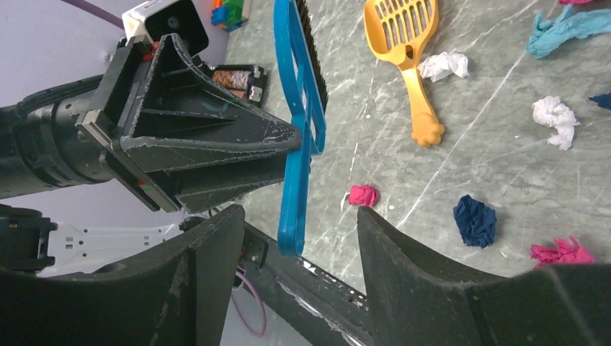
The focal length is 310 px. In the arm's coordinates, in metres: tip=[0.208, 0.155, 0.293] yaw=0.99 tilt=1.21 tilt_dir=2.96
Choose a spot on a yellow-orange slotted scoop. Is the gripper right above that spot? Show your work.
Yellow-orange slotted scoop: at (401, 21)
Going straight down, the gripper lands at: (299, 210)
Error right in the picture ≈ -0.090 m (measured parallel to the ground, though from here the point appears right of the landing spot)
Error up in the picture ≈ 0.282 m
Picture right, in the arm's axes = (cos(yaw), sin(yaw)) = (cos(0.99), sin(0.99)) = (0.549, 0.836)
Picture up, in the arm's axes = (-sin(yaw), cos(yaw)) = (-0.836, 0.549)
Move = error right * picture right + error up * picture up = -0.090 * (0.549, 0.836) + 0.282 * (-0.836, 0.549) = (-0.285, 0.080) m
Target = tip + move = (0.208, 0.155) + (-0.285, 0.080) = (-0.077, 0.235) m
Length of the move = sqrt((-0.285)^2 + 0.080^2) = 0.296 m
Lined up (within 0.02 m)? 0.296 >= 0.02, so no
